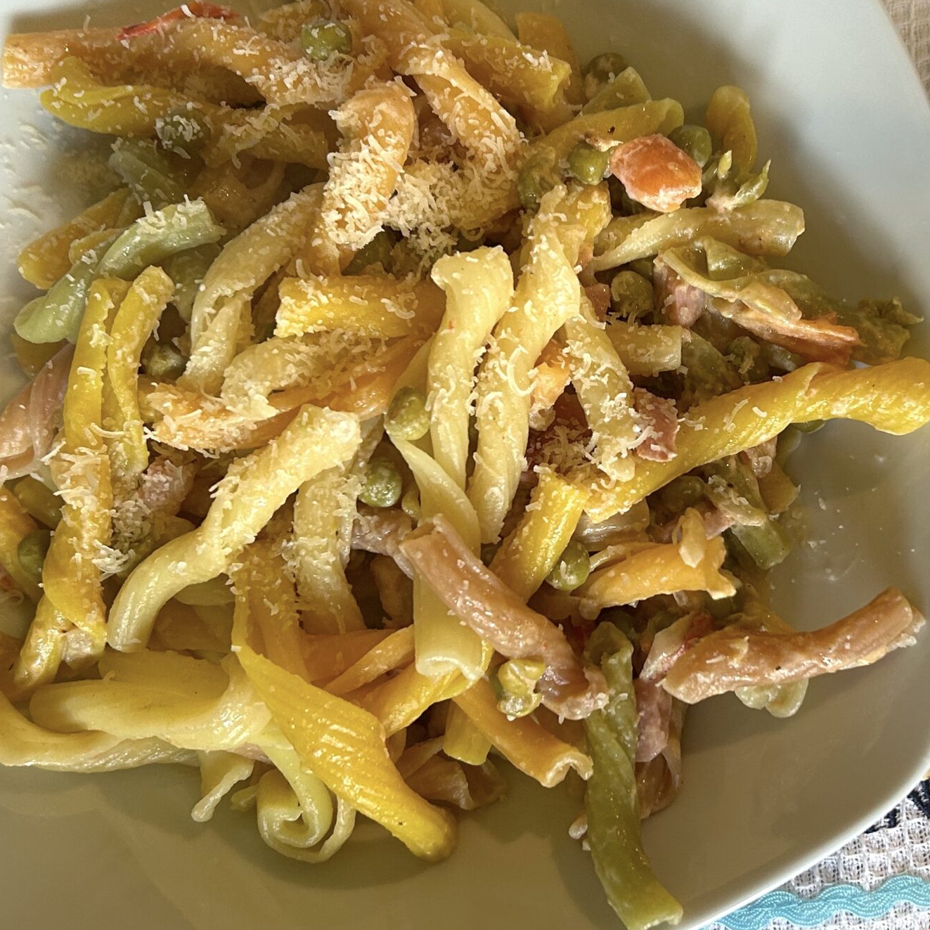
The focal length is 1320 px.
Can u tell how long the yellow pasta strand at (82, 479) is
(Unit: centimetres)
Probably 6.9 cm.
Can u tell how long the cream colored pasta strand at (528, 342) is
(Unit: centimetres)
Probably 6.0 cm.
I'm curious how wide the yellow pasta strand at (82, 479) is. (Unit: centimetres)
About 1.0 cm.
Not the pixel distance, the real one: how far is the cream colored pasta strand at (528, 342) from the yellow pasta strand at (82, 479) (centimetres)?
My estimate is 7.8 cm.
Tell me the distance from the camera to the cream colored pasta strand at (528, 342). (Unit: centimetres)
21.9 cm or so.
